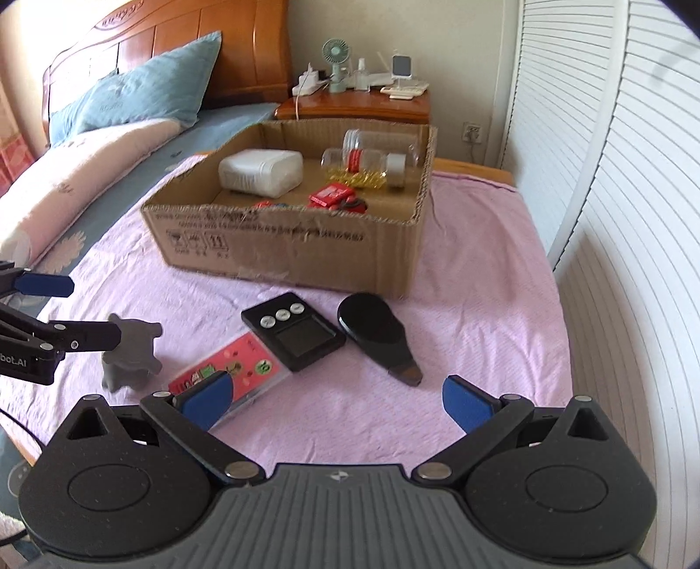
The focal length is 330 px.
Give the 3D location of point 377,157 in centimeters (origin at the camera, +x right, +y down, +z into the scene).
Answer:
(3.9, -15.4, 32.7)

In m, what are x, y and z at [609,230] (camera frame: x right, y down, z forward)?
(0.426, -0.111, 0.379)

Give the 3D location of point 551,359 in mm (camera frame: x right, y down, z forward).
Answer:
(161, 45, 210)

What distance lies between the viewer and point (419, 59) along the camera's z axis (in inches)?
38.04

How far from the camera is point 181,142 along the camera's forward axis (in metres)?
0.813

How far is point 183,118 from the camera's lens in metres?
0.851

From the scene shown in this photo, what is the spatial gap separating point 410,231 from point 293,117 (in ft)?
2.852

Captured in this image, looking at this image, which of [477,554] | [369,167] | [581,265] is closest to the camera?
[477,554]

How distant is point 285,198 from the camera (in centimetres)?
34.6

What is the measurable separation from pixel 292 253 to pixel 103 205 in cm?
67.8

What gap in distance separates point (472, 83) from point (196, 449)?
138.3 centimetres

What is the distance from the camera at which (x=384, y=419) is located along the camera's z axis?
19.8 cm

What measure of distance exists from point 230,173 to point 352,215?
20.8cm

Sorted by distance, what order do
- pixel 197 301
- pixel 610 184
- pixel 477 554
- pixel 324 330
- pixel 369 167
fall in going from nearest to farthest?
pixel 477 554, pixel 324 330, pixel 197 301, pixel 369 167, pixel 610 184

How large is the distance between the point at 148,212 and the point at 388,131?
299 mm

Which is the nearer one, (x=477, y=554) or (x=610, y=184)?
(x=477, y=554)

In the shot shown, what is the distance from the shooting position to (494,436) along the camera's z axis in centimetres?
6.7

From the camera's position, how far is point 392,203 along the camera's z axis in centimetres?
32.5

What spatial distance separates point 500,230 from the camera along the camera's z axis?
319 mm

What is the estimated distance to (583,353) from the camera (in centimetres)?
43.7

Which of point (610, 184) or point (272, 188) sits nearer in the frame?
point (272, 188)

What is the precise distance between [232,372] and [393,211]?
212mm

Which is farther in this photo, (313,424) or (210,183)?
(210,183)
